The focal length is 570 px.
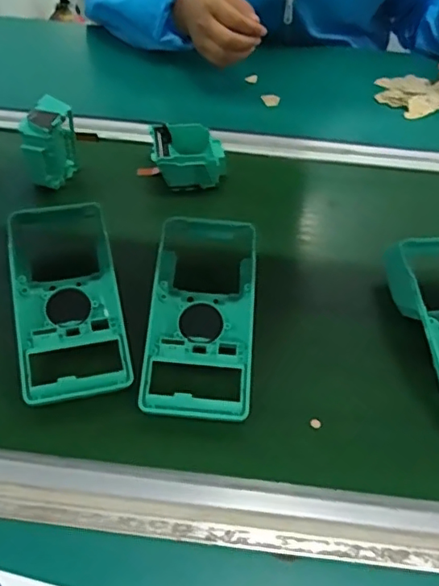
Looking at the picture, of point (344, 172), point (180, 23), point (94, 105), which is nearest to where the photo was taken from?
point (344, 172)

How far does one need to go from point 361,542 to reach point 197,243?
0.911 feet

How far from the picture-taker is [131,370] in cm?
42.4

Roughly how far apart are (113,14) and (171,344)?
22.59 inches

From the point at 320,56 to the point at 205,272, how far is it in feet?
1.669

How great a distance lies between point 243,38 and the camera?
2.232 feet

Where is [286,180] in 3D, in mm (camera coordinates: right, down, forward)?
(78, -131, 658)

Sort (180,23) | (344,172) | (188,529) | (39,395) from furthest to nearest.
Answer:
(180,23), (344,172), (39,395), (188,529)

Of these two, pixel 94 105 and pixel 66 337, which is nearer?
pixel 66 337

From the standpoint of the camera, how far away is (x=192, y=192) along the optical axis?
0.615 m

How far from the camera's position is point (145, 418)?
0.412 m

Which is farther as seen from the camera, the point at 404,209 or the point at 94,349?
the point at 404,209

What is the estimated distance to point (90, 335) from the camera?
0.440m

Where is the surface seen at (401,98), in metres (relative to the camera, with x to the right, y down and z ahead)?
(0.244, -0.261, 0.758)

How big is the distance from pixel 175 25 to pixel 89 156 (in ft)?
0.903

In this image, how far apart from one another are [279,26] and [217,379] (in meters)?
0.617

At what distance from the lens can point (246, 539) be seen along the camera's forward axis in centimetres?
35.7

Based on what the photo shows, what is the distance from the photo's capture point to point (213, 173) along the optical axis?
600 mm

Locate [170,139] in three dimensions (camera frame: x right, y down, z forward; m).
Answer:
(-0.055, -0.170, 0.620)

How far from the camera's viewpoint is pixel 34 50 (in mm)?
1238

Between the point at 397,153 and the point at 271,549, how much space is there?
0.517m

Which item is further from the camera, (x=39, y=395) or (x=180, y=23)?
(x=180, y=23)

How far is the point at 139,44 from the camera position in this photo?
0.800 metres
